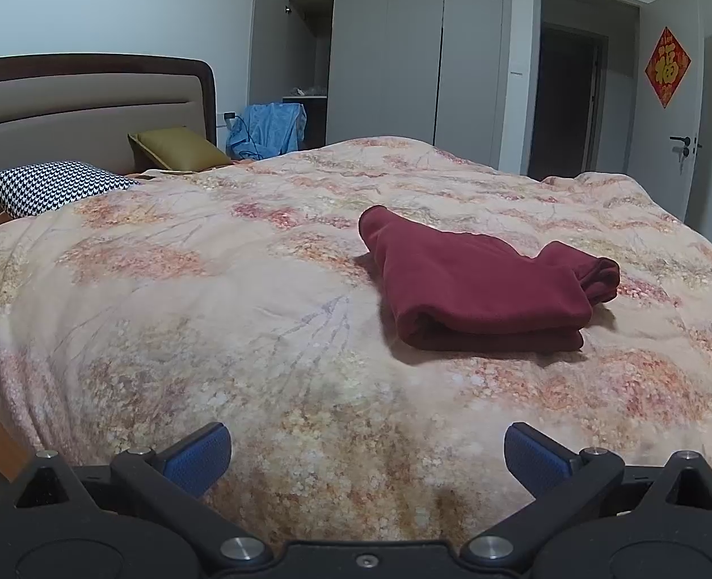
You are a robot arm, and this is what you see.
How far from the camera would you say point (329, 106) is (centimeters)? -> The camera is 302.3 centimeters from point (329, 106).
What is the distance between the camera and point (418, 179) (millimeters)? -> 1315 millimeters or so.
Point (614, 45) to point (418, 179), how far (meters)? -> 3.644 meters or so.
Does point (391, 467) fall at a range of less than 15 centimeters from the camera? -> No.
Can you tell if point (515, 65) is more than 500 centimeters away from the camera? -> No.
